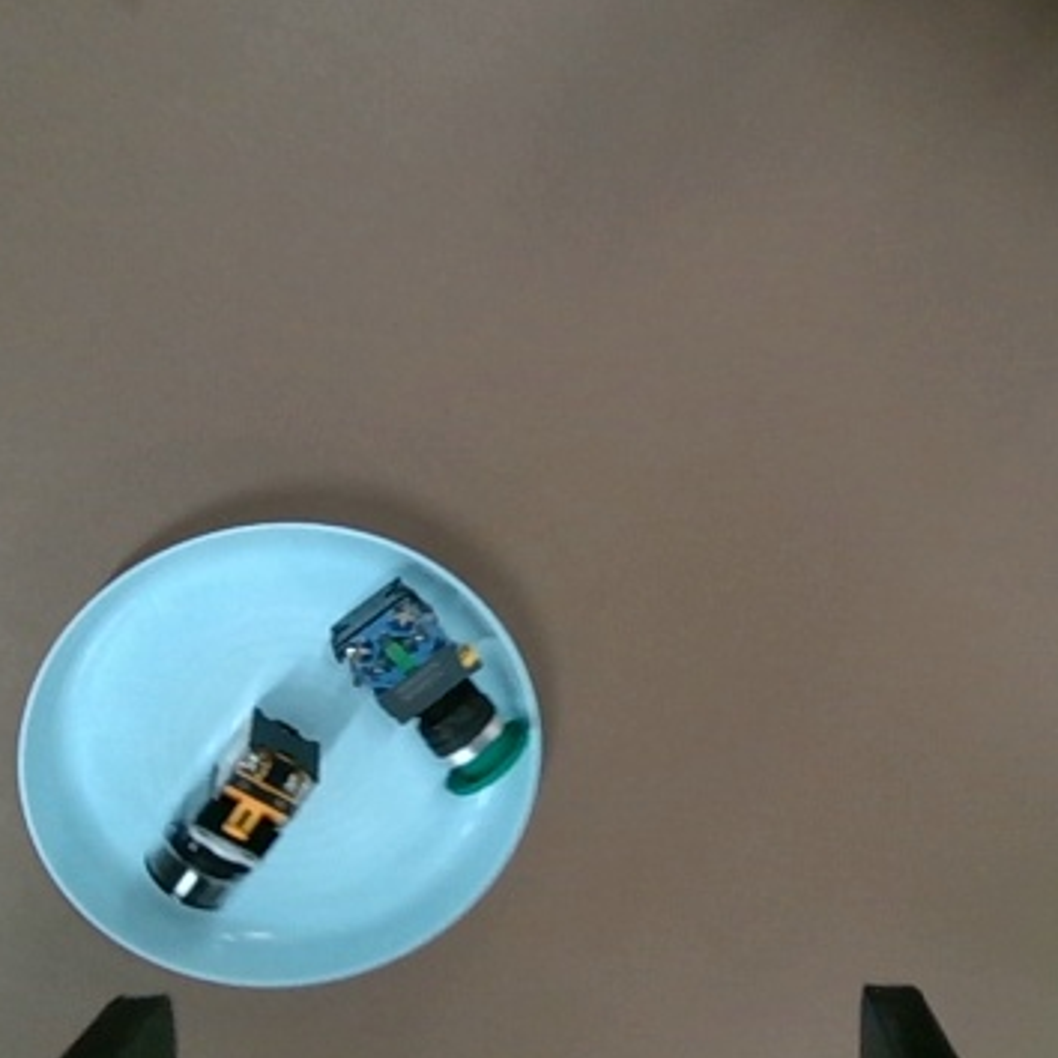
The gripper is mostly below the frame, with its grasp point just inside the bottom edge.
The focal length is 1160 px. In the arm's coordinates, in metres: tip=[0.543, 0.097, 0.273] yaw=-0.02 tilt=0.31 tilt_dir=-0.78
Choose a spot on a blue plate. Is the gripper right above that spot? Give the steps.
Blue plate: at (213, 629)
Going straight down, the gripper lands at: (394, 526)
Gap right in the picture ≈ -0.068 m
Gap up in the picture ≈ -0.032 m
Picture right, in the arm's axes = (cos(yaw), sin(yaw)) = (cos(-0.02), sin(-0.02)) = (1.000, -0.020)
Picture up, in the arm's axes = (-sin(yaw), cos(yaw)) = (0.020, 1.000)
Move = gap right · picture right + gap up · picture up = -0.068 · (1.000, -0.020) + (-0.032) · (0.020, 1.000) = (-0.069, -0.031) m
New position = tip + move = (0.543, 0.097) + (-0.069, -0.031) = (0.474, 0.066) m
Distance to move = √((-0.069)² + (-0.031)²) = 0.076 m
Lined up (within 0.02 m)? 0.076 ≥ 0.02, so no
